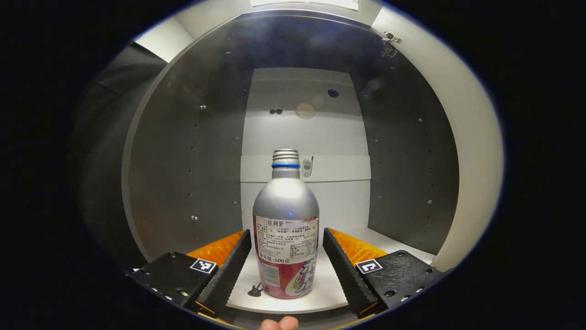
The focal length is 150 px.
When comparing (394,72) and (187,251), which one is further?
(394,72)

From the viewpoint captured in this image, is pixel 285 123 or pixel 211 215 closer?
pixel 211 215

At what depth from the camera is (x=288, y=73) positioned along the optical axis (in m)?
0.399

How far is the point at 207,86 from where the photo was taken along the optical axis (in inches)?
6.17

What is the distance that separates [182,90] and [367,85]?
409 millimetres

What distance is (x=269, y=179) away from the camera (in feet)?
1.046

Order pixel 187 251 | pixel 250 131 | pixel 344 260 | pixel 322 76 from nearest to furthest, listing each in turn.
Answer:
pixel 344 260
pixel 187 251
pixel 250 131
pixel 322 76

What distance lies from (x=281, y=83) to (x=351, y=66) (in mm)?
254

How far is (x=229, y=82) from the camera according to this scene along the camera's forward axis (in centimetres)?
22.9

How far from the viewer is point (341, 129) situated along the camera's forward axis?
0.358 meters

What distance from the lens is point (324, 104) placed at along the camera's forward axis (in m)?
0.375

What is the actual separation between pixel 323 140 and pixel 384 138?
0.490 feet

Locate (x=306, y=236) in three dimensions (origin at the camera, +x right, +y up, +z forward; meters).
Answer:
(0.011, -0.060, 0.097)

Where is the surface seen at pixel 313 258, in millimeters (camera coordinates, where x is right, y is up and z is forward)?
(19, -92, 103)

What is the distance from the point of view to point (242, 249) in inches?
4.50

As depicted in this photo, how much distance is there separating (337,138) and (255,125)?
8.31 inches

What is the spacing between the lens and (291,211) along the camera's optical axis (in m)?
0.097

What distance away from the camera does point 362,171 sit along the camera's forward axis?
334mm

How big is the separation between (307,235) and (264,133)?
11.85 inches

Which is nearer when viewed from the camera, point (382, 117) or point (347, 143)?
point (382, 117)

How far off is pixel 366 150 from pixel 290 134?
0.668 feet

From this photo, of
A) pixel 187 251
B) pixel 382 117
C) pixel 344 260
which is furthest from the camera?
pixel 382 117

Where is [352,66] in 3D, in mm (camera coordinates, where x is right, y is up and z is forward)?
(205, 378, 354)
